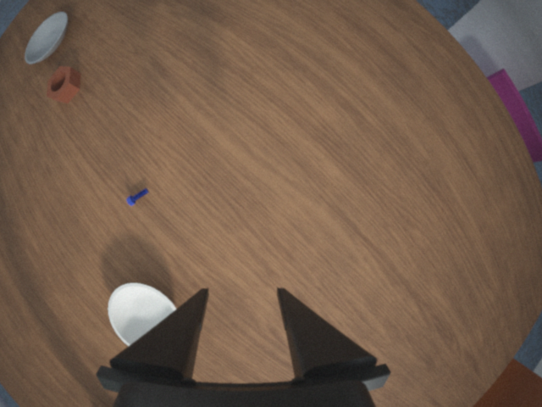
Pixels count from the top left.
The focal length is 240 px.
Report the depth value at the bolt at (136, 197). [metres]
0.189 m
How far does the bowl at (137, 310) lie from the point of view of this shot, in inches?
7.6 in
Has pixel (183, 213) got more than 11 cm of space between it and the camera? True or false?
true
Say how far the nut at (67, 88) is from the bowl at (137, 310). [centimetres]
24.6 cm
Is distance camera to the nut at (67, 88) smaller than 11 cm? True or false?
false
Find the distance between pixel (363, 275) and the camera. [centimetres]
20.7 cm
